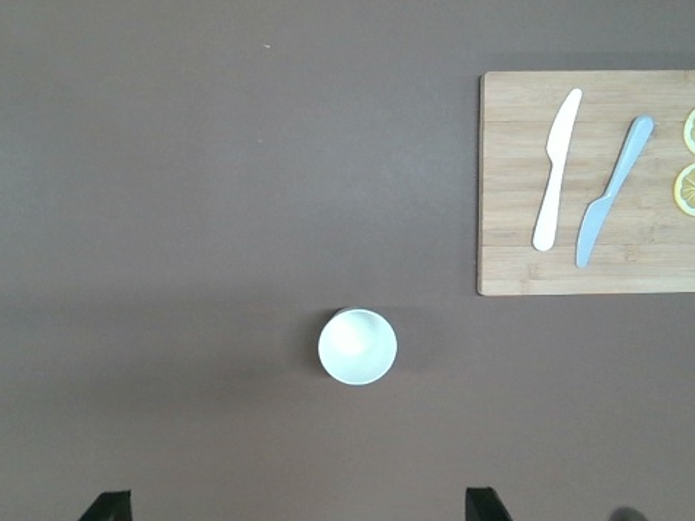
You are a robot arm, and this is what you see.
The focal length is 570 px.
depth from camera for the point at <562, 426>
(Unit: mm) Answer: The point at <562, 426> sits about 655 millimeters away.
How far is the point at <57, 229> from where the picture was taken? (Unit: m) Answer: Its depth is about 0.612 meters.
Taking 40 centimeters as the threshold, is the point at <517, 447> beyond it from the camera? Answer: Yes.
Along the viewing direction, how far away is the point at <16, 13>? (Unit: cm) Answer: Approximately 59.7 centimeters.
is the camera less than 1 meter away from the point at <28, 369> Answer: Yes.
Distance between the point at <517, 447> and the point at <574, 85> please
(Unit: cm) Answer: Roughly 41.2 centimeters.
